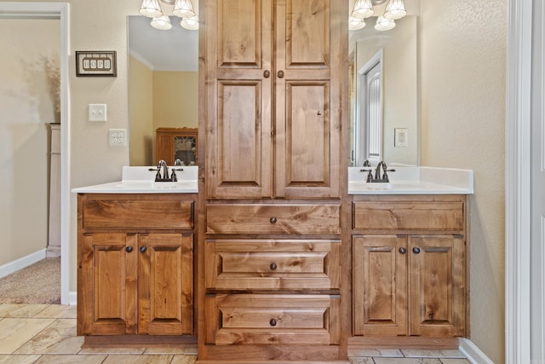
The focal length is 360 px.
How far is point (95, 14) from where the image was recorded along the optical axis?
2.49 m

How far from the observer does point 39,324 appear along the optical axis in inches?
89.4

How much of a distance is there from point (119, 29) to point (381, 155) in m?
2.03

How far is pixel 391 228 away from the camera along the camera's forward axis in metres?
1.88

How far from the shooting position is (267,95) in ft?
5.74

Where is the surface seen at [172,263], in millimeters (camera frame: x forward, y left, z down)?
(1855, 519, 424)

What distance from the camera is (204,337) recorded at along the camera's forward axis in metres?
1.77

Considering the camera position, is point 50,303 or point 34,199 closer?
point 50,303

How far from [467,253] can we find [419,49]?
4.67 feet

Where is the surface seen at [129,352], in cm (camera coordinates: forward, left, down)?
(193, 77, 92)

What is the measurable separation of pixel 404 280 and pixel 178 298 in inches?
46.5

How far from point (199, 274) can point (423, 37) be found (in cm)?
210

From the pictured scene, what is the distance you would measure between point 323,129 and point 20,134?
3.21 m

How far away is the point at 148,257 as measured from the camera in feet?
6.10

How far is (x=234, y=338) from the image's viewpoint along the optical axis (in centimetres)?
176

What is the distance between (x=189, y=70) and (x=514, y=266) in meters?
2.21

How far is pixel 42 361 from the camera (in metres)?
1.85

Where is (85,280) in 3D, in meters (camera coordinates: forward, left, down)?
(1.86, 0.97, 0.51)

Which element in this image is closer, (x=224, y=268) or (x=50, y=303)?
(x=224, y=268)

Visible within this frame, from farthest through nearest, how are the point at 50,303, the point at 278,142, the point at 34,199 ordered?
the point at 34,199
the point at 50,303
the point at 278,142

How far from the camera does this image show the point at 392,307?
6.16 feet

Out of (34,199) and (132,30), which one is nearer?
(132,30)

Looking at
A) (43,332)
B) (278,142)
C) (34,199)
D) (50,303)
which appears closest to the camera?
(278,142)
